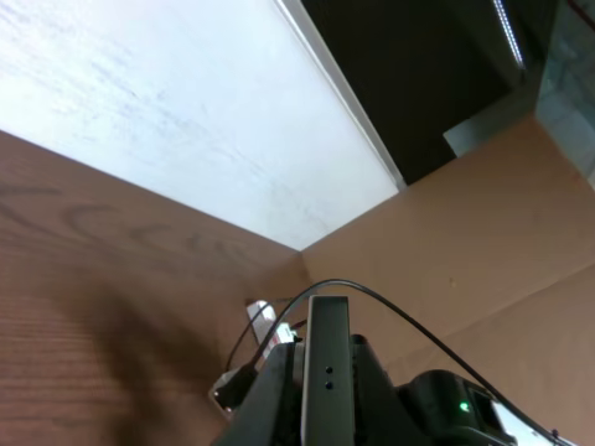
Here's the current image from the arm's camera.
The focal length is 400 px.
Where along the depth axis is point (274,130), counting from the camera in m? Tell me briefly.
Roughly 0.723 m from the viewpoint.
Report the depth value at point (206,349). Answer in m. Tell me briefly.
Approximately 0.632 m.
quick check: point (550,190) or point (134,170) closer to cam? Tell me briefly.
point (134,170)
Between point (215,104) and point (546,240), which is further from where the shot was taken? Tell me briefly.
Looks like point (546,240).
